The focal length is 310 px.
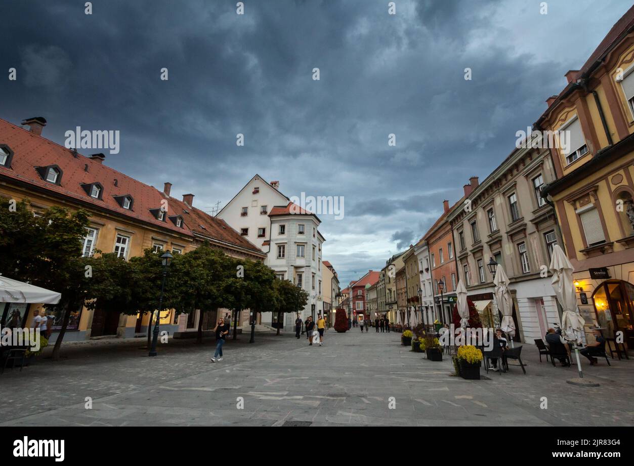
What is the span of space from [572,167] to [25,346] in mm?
23559

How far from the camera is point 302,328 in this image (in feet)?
128

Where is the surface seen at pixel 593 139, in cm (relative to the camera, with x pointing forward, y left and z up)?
(1358, -1220, 410)

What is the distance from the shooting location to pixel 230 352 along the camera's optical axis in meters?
16.5

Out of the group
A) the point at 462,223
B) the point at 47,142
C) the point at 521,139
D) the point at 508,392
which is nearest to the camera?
the point at 508,392

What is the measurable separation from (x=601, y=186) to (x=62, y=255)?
21528 mm

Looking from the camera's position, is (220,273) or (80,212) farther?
(220,273)

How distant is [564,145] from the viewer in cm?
1551

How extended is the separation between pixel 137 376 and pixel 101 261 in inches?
234

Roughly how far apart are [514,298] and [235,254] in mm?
27150

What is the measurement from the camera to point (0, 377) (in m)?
8.99

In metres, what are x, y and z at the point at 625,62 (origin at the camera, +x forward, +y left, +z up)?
(12.00, -12.05, 6.66)

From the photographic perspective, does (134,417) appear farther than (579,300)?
No

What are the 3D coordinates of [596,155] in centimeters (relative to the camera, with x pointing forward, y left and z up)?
(1282, -1161, 322)

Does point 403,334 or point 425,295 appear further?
point 425,295

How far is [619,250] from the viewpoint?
12181mm

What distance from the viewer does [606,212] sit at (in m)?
12.9

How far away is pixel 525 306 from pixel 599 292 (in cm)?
589

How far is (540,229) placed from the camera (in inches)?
690

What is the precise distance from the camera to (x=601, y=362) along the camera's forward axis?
1179 centimetres

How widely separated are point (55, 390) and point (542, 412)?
10.7m

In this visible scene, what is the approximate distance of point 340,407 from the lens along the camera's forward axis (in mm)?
6017

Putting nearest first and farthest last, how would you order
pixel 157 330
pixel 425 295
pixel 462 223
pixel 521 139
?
pixel 157 330 → pixel 521 139 → pixel 462 223 → pixel 425 295
